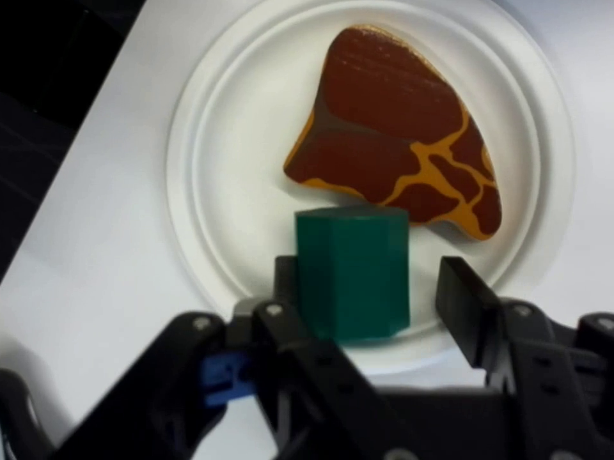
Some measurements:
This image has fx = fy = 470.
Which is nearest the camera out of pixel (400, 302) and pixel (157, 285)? Should be pixel (400, 302).
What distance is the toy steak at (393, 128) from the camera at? 181 millimetres from the camera.
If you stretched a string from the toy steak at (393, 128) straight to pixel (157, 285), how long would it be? roughly 114 millimetres
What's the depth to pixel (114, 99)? The depth is 194 millimetres.
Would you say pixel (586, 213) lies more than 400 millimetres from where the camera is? no
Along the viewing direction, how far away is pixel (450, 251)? Its depth is about 188 millimetres.
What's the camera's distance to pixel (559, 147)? I'd estimate 179 millimetres.
